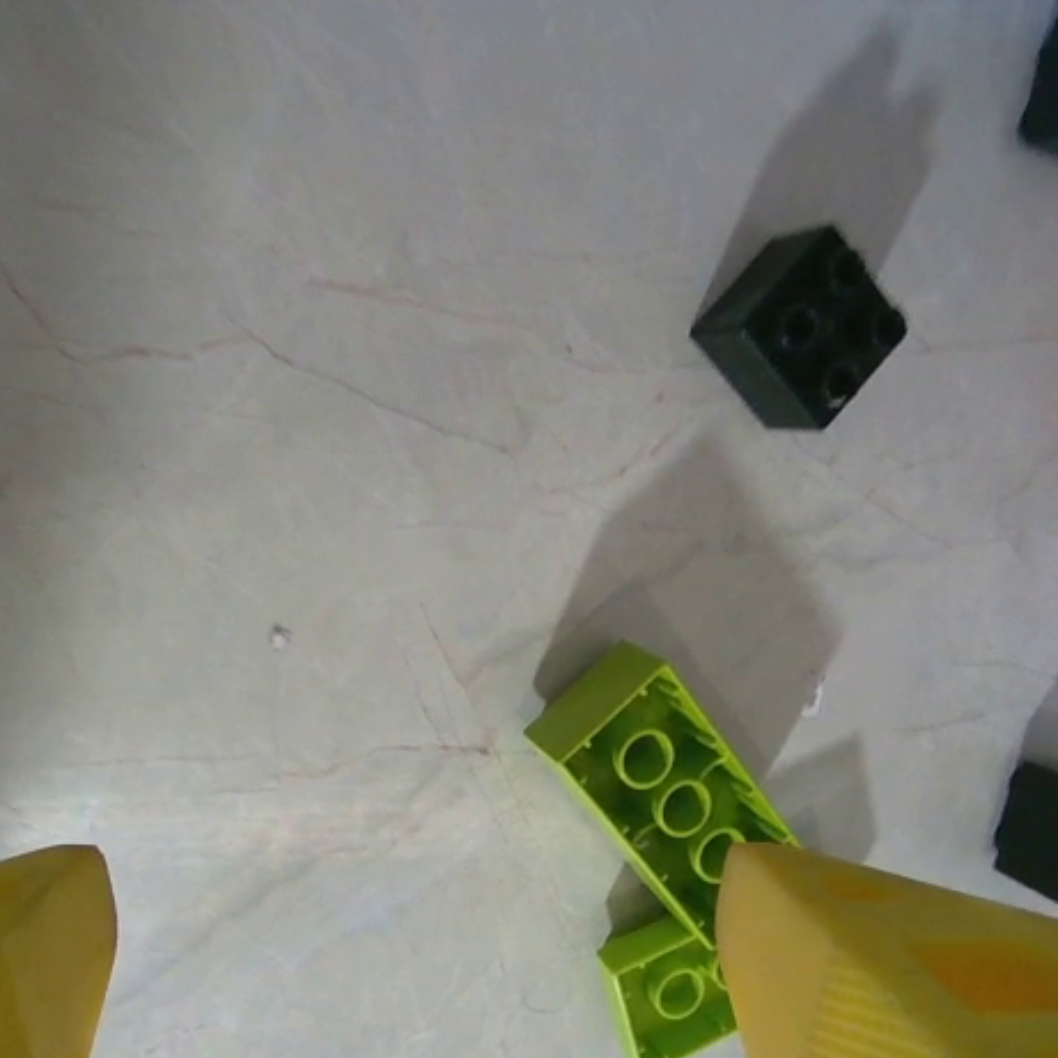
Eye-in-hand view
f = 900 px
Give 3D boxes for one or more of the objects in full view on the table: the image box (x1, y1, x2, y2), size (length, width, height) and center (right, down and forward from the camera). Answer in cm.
- black toy brick: [691, 225, 907, 429], [3.4, 3.3, 2.3], [5.7, -4.4, 20.7] cm

